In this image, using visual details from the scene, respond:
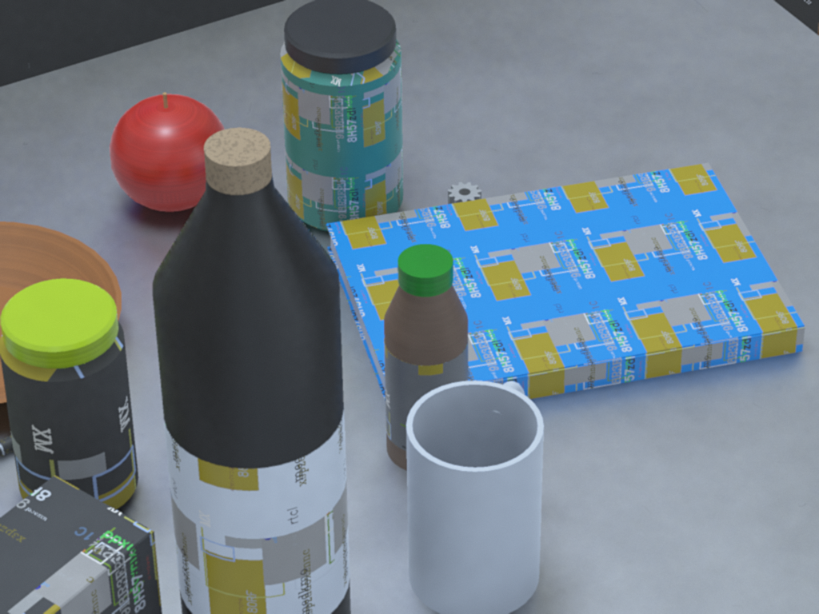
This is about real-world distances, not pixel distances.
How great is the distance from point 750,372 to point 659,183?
16.9 centimetres

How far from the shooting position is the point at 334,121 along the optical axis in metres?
1.575

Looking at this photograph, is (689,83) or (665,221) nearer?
(665,221)

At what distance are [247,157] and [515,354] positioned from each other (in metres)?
0.383

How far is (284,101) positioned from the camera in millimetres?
1597

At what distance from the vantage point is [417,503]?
1340mm

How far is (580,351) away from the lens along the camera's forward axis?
1.513m

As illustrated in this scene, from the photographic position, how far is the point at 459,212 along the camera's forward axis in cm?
161.9

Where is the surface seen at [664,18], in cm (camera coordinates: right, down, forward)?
(17.9, -20.2, 182.5)

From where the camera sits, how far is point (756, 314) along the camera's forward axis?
1537 millimetres

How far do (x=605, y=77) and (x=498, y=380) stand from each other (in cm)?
34.7

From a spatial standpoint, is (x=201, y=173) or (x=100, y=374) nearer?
(x=100, y=374)

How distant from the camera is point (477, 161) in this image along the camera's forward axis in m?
1.694

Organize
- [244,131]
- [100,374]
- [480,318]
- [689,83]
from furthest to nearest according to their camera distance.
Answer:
[689,83]
[480,318]
[100,374]
[244,131]

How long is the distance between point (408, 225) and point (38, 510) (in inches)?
14.43

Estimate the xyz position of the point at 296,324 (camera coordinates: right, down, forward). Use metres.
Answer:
(-0.052, 0.008, 1.192)

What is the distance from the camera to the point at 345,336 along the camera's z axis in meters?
1.555
